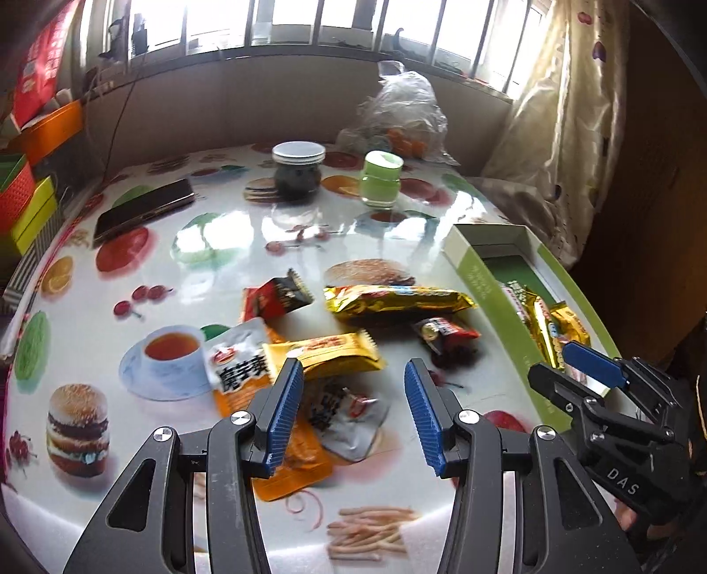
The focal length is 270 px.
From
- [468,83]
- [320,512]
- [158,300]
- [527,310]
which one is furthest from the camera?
[468,83]

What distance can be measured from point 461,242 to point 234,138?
0.503 m

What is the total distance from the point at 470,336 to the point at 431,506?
14.2 centimetres

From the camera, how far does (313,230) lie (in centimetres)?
29.8

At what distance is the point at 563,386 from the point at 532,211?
64.8 cm

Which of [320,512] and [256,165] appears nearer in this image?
[320,512]

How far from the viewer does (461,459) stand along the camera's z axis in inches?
2.47

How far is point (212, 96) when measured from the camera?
1.268ft

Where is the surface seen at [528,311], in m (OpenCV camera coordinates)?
(0.193, 0.016, 0.252)

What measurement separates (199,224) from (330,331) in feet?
0.697

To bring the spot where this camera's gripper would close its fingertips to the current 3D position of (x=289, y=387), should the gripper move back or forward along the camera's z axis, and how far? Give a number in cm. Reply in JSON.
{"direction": "back", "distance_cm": 3.4}

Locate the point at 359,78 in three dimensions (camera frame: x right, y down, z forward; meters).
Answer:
(0.018, -0.476, 0.453)

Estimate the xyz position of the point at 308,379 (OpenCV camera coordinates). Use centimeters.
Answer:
(-2.8, 5.5, 17.3)

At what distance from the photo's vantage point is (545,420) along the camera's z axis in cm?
17.6

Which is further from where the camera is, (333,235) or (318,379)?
(333,235)

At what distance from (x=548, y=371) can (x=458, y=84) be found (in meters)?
0.717

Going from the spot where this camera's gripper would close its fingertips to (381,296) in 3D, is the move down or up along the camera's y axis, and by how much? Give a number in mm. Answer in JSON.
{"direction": "up", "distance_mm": 35}

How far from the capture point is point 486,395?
0.195m

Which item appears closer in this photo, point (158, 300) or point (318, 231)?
point (158, 300)

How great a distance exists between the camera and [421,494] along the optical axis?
5.59 inches

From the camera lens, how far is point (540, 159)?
0.569 meters

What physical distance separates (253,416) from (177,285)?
0.667ft

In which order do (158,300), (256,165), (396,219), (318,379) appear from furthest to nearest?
1. (256,165)
2. (396,219)
3. (158,300)
4. (318,379)

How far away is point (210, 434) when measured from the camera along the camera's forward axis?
67 millimetres

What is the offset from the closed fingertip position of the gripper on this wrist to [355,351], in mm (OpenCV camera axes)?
(2, 2, 49)

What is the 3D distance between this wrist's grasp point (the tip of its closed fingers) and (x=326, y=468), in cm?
7.5

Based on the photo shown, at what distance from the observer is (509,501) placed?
0.131 metres
